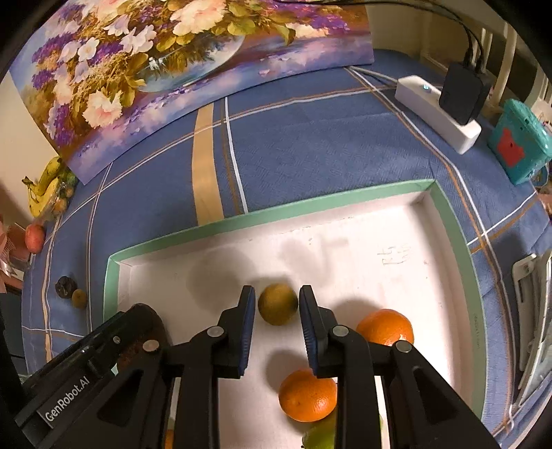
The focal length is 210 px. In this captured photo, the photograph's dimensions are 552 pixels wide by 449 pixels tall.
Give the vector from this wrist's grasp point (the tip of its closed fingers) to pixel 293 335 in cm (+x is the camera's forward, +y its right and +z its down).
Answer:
(0.1, 1.1, 2.9)

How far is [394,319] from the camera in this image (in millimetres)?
96

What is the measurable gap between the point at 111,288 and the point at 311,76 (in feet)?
1.172

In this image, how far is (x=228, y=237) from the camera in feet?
0.516

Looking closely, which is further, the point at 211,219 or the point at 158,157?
the point at 158,157

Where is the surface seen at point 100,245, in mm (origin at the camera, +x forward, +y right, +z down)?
(206, -227, 11)

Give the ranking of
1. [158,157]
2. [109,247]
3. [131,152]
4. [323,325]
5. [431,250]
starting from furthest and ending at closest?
[131,152]
[158,157]
[109,247]
[431,250]
[323,325]

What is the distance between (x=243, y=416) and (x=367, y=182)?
20.6 cm

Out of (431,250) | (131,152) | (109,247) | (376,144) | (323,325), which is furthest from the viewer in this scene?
(131,152)

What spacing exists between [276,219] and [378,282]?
83 mm

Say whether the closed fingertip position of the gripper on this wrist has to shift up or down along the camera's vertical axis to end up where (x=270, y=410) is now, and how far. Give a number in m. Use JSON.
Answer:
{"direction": "down", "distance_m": 0.085}

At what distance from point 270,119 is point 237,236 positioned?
140 millimetres

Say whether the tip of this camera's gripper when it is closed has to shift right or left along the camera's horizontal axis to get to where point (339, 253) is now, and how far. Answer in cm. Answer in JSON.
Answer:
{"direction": "right", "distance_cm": 4.4}

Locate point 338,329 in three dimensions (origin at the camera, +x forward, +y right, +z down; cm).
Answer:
(7.4, 2.4, 3.6)

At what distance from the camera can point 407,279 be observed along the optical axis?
0.125 metres

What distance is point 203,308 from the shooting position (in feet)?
0.490

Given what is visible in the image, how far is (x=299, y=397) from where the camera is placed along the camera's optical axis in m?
0.090

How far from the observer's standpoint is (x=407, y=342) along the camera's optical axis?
6.0 centimetres

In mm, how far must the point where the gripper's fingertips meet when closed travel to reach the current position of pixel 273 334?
30

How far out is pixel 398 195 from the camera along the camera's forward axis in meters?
0.133

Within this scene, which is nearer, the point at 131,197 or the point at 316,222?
the point at 316,222

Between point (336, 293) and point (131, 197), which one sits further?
point (131, 197)

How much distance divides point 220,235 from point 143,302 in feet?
0.335

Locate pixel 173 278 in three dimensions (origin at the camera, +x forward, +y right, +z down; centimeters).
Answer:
(16.4, -8.7, 3.6)

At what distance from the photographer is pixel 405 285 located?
0.125 meters

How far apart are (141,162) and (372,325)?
31.8cm

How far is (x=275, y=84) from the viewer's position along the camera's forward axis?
24.3 centimetres
